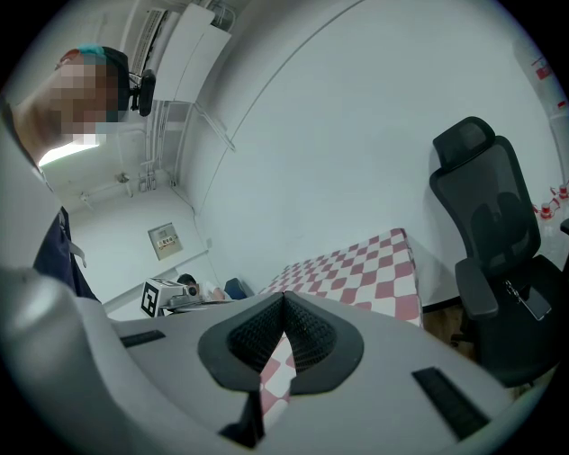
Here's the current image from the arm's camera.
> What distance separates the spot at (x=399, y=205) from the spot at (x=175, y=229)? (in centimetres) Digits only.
304.4
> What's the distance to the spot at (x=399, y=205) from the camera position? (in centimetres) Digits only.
62.0
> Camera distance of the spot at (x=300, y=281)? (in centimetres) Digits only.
82.5
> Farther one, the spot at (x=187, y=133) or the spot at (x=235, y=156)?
spot at (x=187, y=133)
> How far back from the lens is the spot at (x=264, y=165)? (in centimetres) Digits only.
106.9
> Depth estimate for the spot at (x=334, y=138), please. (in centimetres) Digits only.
70.1
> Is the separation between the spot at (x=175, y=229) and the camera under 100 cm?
no
